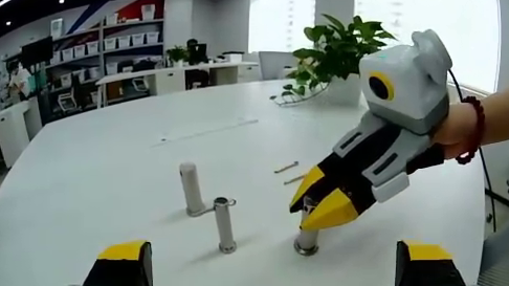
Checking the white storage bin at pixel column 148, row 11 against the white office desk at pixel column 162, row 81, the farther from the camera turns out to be the white storage bin.
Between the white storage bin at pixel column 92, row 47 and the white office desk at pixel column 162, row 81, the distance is 299.0cm.
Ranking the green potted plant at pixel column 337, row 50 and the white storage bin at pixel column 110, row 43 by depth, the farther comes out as the white storage bin.
